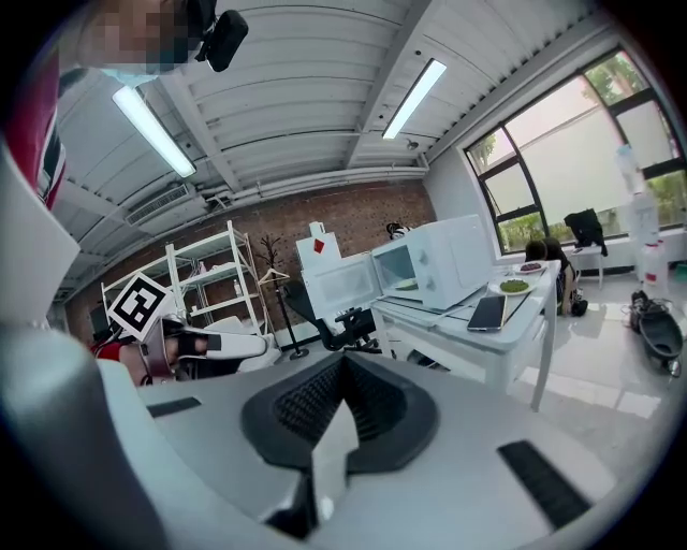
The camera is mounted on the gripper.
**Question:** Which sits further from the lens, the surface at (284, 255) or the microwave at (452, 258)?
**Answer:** The more distant is the surface at (284, 255).

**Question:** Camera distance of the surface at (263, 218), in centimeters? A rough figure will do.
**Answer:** Roughly 234 cm from the viewpoint.

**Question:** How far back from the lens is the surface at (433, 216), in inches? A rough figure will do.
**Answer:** Close to 118 in.

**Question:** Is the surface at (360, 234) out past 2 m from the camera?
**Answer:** yes

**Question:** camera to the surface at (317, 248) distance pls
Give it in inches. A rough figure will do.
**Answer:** 75 in from the camera.

